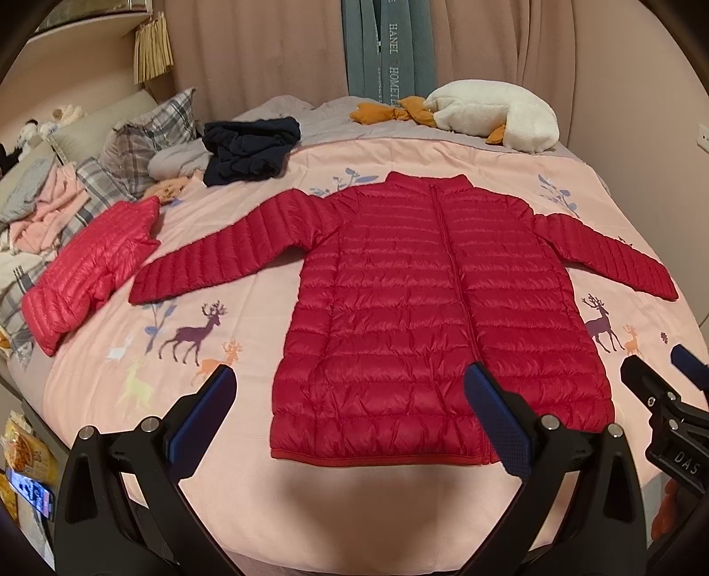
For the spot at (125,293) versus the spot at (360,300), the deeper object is the spot at (125,293).
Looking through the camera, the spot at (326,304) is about 355 millimeters away.
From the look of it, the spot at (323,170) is 720 millimeters from the camera.
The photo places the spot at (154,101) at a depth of 1020 millimeters.
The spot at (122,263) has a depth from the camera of 449 millimeters.
